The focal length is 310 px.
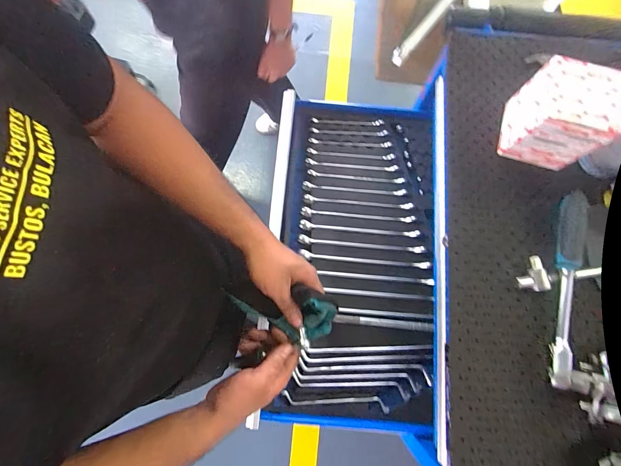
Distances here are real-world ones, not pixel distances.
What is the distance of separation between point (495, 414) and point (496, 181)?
12.23 inches

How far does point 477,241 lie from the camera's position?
1.400 feet

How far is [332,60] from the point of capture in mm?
1696

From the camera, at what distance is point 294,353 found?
0.402 m

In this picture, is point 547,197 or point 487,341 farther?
point 547,197

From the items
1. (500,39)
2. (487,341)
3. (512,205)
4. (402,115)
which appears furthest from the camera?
(402,115)

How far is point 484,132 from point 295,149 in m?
0.330

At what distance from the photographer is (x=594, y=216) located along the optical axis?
0.431 meters

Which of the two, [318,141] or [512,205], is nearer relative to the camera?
[512,205]

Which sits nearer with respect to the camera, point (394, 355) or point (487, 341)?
point (487, 341)

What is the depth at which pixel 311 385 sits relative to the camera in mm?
527

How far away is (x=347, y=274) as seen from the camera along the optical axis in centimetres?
56.7

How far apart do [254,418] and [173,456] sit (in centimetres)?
17.6

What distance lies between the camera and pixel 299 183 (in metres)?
0.608

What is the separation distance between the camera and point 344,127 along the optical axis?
636 mm

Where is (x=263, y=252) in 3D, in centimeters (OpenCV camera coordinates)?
(-5.8, 2.4, 38.2)

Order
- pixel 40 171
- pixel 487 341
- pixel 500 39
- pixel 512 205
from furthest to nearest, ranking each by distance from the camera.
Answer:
pixel 500 39
pixel 512 205
pixel 487 341
pixel 40 171

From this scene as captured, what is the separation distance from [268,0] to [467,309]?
65.8 centimetres

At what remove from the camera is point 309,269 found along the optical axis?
0.401 m

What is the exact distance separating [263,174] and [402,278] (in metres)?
1.144

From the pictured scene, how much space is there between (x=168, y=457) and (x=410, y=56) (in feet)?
6.027

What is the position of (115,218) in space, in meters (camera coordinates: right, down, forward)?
(-0.351, -0.026, 0.558)

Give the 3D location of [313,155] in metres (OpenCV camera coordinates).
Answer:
(0.007, -0.156, 0.621)
